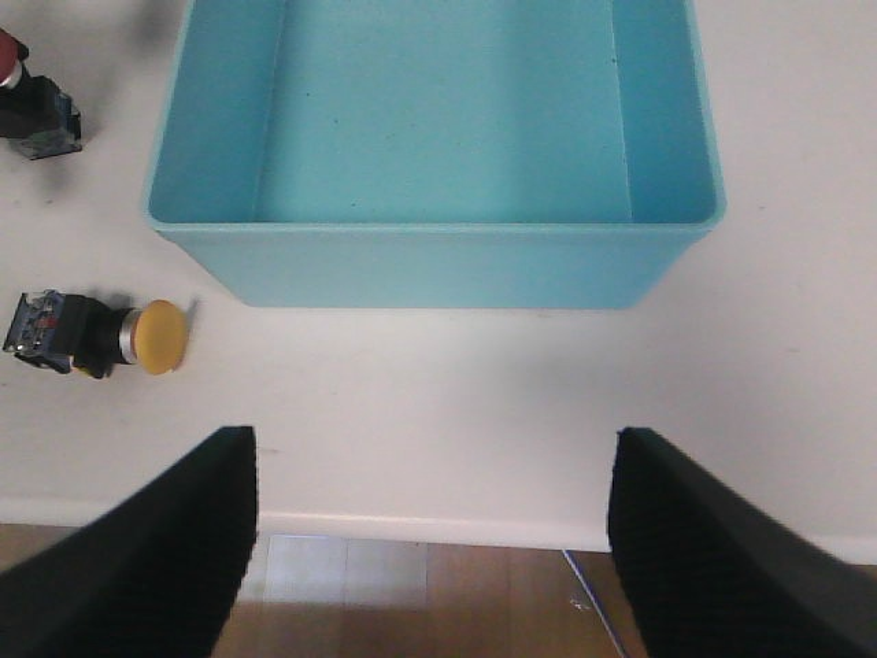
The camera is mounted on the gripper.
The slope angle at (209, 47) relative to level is 86 degrees.
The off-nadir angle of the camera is 20 degrees.
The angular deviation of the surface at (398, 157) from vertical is 89 degrees.
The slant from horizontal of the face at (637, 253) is 85 degrees.
